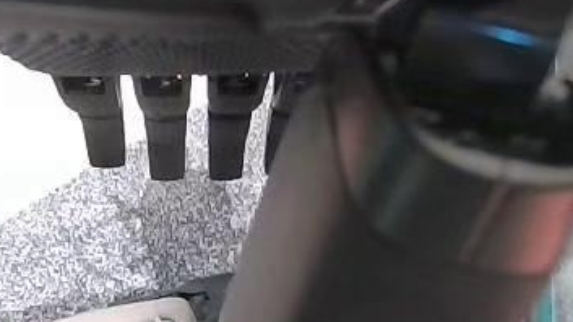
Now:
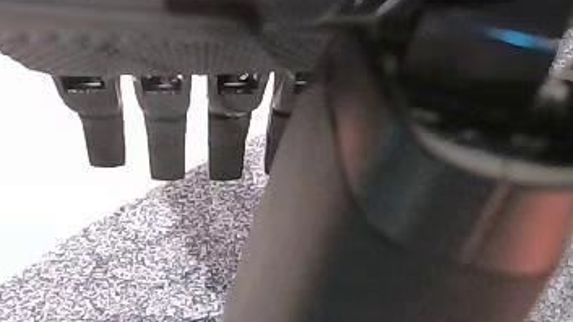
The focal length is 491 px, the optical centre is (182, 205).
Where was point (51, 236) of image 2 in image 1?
out of view
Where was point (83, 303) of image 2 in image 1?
[22, 283]
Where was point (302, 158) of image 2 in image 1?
on the gripper
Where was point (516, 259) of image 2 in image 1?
on the gripper
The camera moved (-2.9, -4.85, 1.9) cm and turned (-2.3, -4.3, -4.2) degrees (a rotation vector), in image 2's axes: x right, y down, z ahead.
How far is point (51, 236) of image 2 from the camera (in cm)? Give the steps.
In image 1: out of view, so can't triangulate
Depth by eye ≈ 49.2 cm
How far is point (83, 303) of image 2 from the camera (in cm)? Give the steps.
In image 1: (22, 283)
Lens distortion: small
Without the rotation = (22, 283) rotated by (2.3, 4.3, 4.2) degrees = (58, 251)
Parallax in y = 251 - 303 = -52 px
Pixels from centre = 251 - 205 = 46 px
Depth = (focal length · move down - pixels from centre · move ahead) / parallax = (491 · (-4.85) - 46 · 1.9) / (-52) = (-2381.35 - 87.4) / (-52) = -2468.75 / (-52) = 47.5 cm
